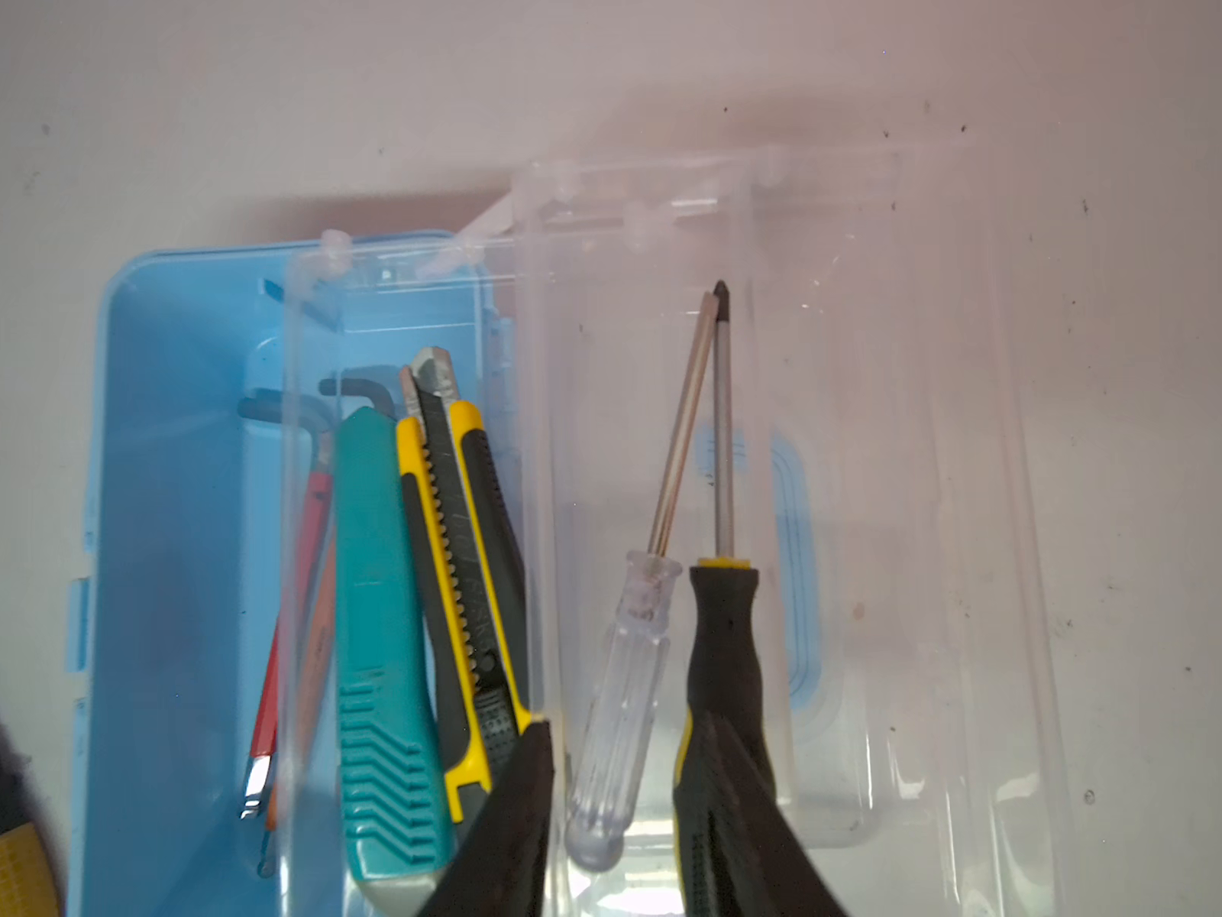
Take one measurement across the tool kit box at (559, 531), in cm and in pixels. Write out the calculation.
Physical size ≈ 40.4 cm
Opposite edges: (91, 531), (1031, 531)
Apparent size = 1031 - 91 = 940 px
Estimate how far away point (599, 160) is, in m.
0.278
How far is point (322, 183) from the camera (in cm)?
28.3
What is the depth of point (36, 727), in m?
0.259
